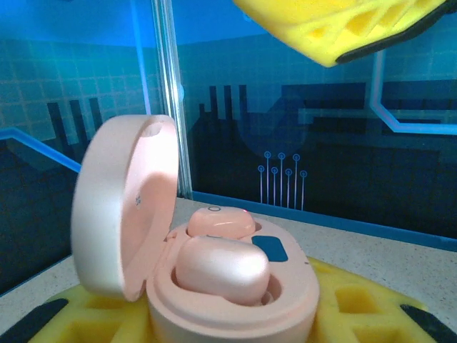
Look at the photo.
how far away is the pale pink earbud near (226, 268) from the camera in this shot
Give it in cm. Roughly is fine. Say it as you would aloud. six centimetres
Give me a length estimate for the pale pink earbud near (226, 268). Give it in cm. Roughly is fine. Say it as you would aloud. two centimetres
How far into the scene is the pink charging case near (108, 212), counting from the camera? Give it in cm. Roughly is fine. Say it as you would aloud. four centimetres
